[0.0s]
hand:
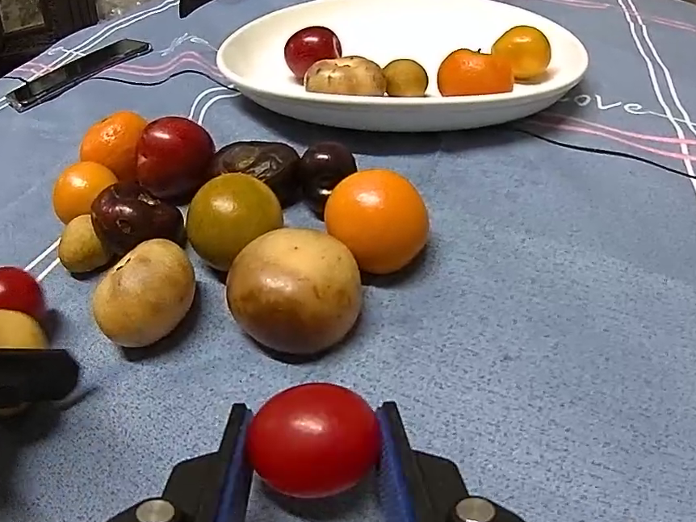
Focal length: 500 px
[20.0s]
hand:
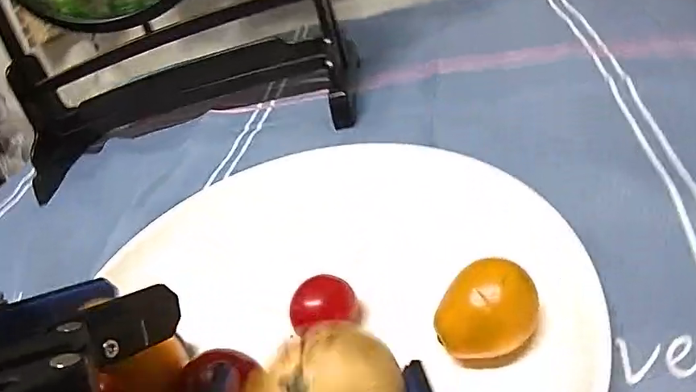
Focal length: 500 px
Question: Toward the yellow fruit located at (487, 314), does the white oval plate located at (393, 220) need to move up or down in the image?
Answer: down

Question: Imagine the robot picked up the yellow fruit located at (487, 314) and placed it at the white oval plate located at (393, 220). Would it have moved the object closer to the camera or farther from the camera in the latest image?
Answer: farther

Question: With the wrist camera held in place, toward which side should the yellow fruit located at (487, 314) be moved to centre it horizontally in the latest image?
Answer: left

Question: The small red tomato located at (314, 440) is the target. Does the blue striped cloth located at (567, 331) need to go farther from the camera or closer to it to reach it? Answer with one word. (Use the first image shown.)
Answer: closer

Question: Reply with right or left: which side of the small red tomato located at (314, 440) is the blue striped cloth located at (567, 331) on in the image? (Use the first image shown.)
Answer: right

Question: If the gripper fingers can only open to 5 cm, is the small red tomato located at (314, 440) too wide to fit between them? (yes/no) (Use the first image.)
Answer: no

